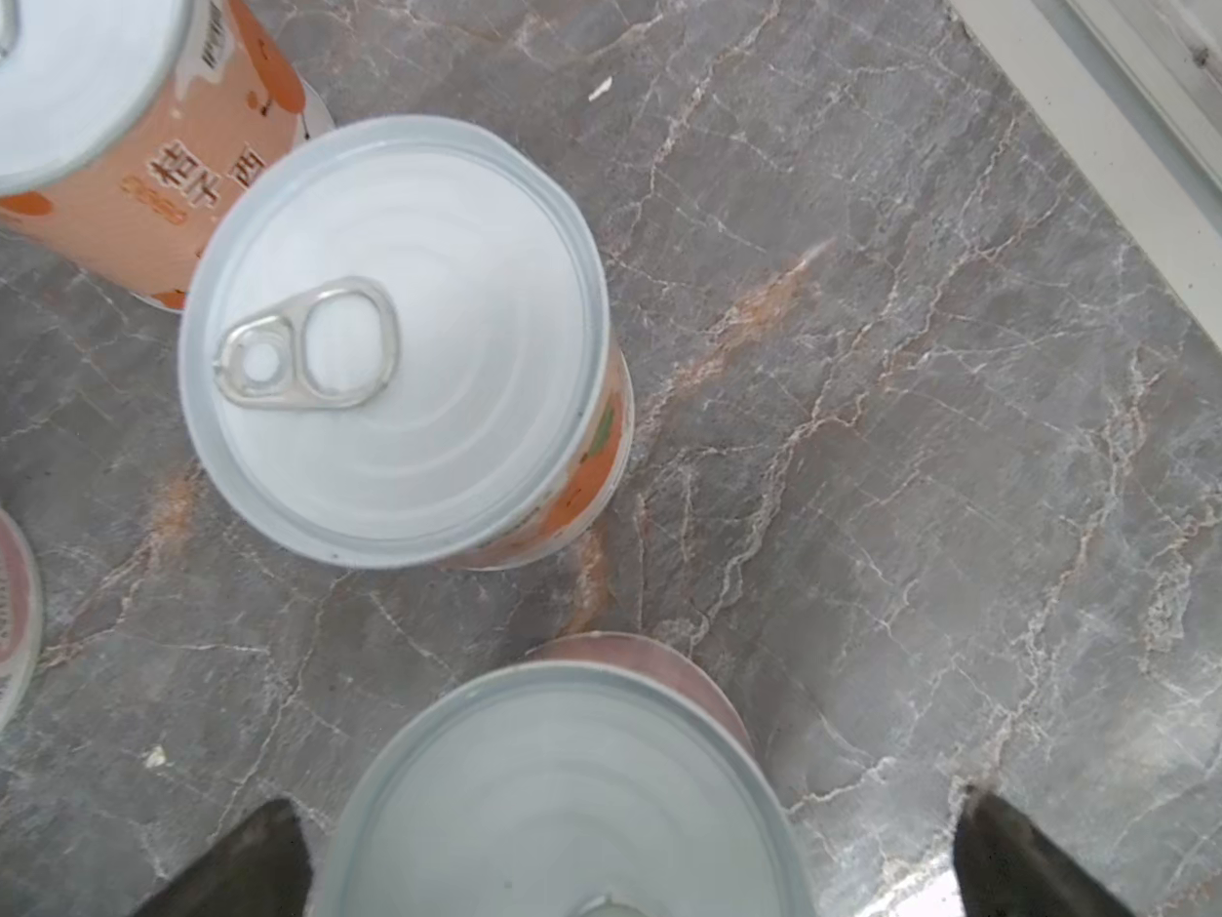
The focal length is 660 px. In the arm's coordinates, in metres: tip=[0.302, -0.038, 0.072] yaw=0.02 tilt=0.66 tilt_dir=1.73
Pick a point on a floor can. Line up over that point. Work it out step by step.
Floor can: at (407, 385)
Where the gripper would land: (623, 839)
Error right in the image ≈ -0.037 m
Error up in the image ≈ 0.065 m
Image right, in the arm's axes = (cos(yaw), sin(yaw)) = (cos(0.02), sin(0.02)) = (1.000, 0.020)
Image up, in the arm's axes = (-sin(yaw), cos(yaw)) = (-0.020, 1.000)
Move = error right × image right + error up × image up = -0.037 × (1.000, 0.020) + 0.065 × (-0.020, 1.000) = (-0.038, 0.064) m
Goal = tip + move = (0.302, -0.038) + (-0.038, 0.064) = (0.264, 0.026) m
Length of the move = √((-0.038)² + 0.064²) = 0.074 m
Lined up before the move (within 0.02 m)? 0.074 ≥ 0.02, so no
